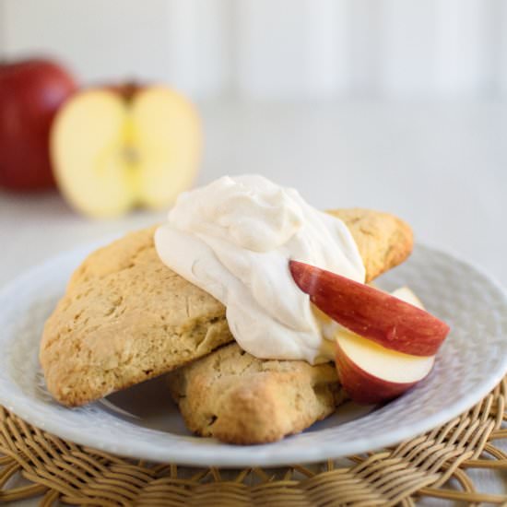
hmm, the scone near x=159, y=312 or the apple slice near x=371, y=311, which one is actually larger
the scone

